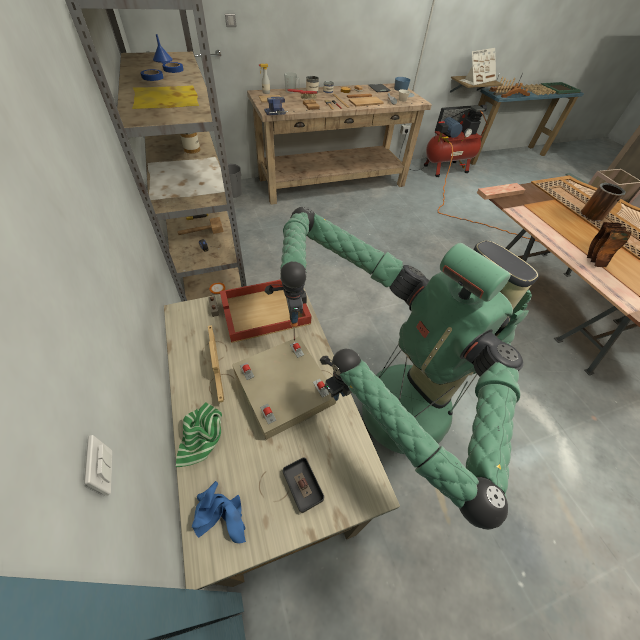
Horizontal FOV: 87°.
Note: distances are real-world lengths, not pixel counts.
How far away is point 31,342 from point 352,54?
3.957 metres

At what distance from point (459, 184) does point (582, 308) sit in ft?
6.786

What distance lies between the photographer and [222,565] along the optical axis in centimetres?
98.1

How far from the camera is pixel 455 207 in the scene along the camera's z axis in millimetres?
3762

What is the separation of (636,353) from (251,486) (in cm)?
304.6

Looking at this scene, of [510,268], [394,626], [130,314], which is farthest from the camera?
[394,626]

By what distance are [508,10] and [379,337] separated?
150.23 inches

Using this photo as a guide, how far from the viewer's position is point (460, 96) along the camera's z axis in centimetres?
402.9

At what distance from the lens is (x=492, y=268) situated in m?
1.069

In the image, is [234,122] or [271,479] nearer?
[271,479]

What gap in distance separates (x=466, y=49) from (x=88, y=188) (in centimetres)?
436.7

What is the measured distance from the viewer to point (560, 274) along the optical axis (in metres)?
3.122

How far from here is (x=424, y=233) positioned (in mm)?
3413

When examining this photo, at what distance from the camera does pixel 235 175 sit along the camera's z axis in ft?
11.315

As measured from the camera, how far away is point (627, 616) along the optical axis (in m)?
1.568

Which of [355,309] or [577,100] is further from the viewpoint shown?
[577,100]

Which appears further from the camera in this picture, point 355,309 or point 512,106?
point 512,106

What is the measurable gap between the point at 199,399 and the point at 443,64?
14.210 ft

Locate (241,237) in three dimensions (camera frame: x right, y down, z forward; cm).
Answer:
(-75.1, -78.9, 320.4)

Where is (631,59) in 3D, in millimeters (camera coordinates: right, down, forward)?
(4124, -3449, 4435)

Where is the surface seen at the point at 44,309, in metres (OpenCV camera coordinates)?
(-0.464, -0.018, 0.564)

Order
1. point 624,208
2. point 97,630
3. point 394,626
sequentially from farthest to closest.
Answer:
point 624,208 → point 394,626 → point 97,630

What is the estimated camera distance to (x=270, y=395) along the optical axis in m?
1.256
